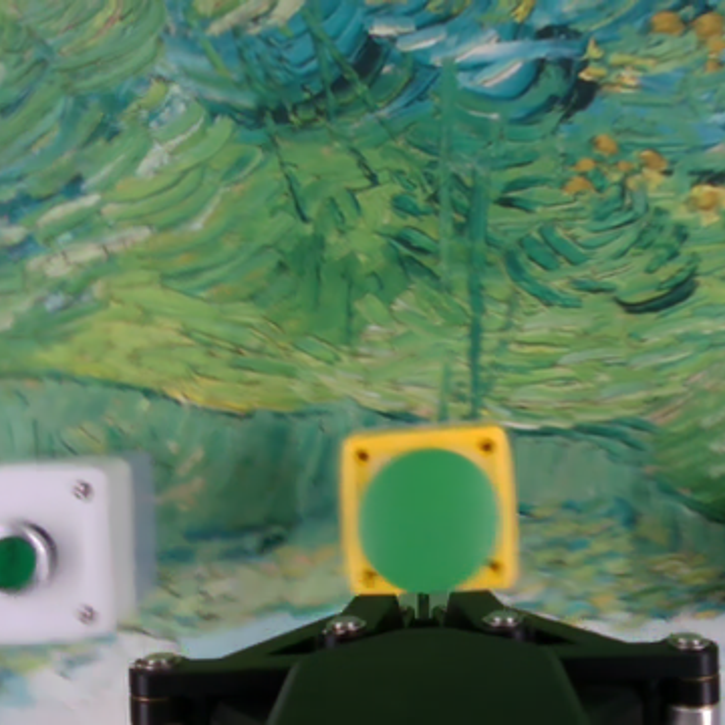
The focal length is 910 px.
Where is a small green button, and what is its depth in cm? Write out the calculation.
Position in the image: (429, 504)
Opposite edges: (428, 450), (428, 591)
Size in pixels = 591 - 450 = 141 px
Actual size ~ 5.8 cm
Depth = focal length * actual size / size in pixels = 910 * 5.8 / 141 = 37.4 cm
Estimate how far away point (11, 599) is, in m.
0.38
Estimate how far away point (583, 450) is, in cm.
46.0
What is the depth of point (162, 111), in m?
0.45
